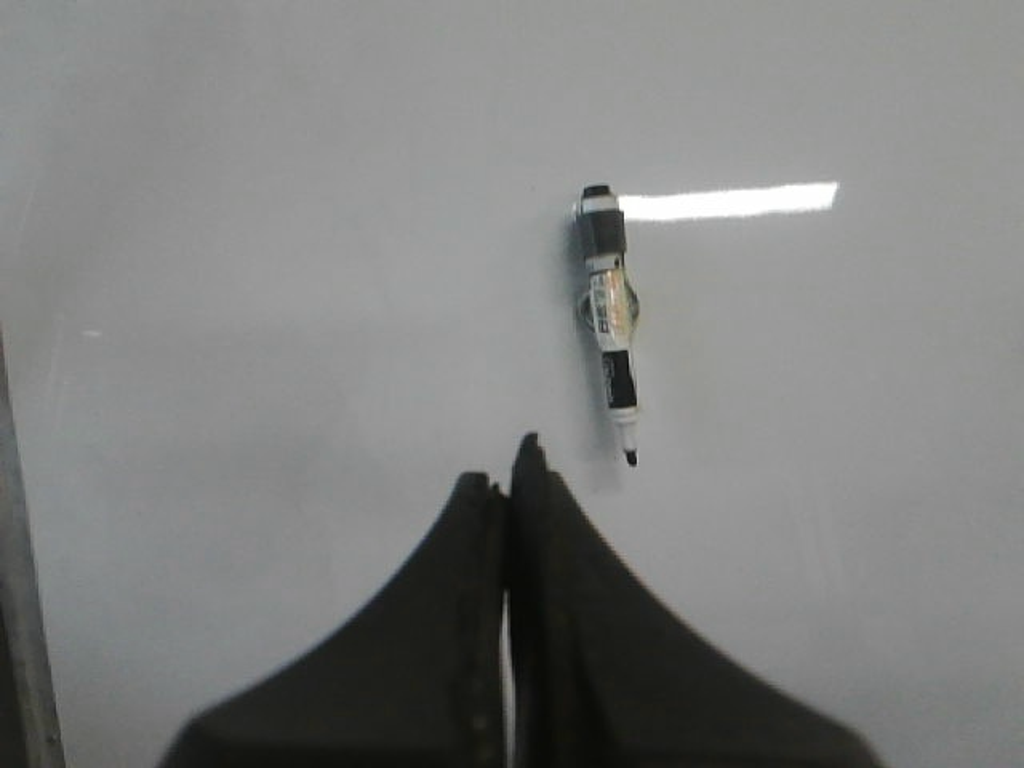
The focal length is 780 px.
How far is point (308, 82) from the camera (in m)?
0.374
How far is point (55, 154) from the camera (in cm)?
37.9
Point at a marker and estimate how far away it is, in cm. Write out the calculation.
Pixel: (610, 303)
Endpoints: (604, 185), (614, 420)
Size in the image = √((614 − 604)² + (420 − 185)²) = 235 px
Real size ≈ 10.8 cm
Depth = focal length × real size / size in the image = 780 × 10.8 / 235 = 35.8 cm
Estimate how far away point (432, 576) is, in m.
0.087
